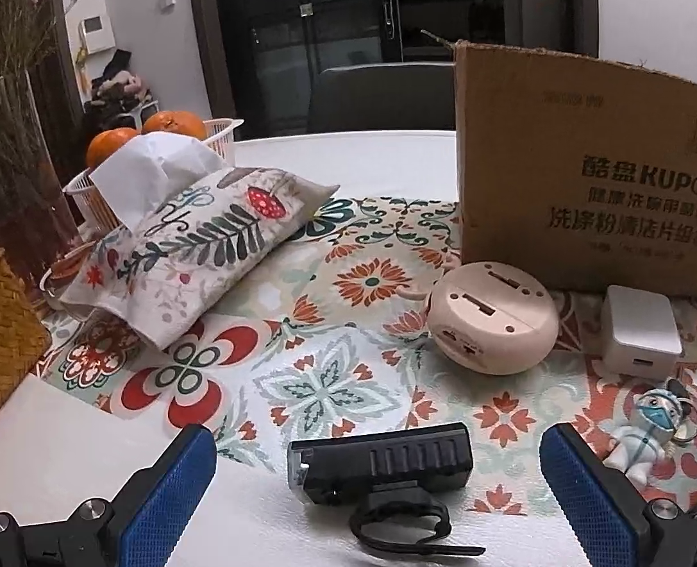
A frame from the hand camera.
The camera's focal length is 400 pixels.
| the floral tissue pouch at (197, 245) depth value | 25 centimeters |
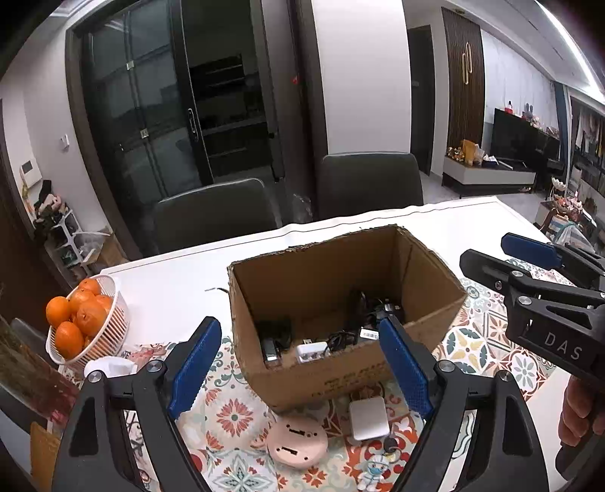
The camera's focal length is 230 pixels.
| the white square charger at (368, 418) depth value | 22 centimeters |
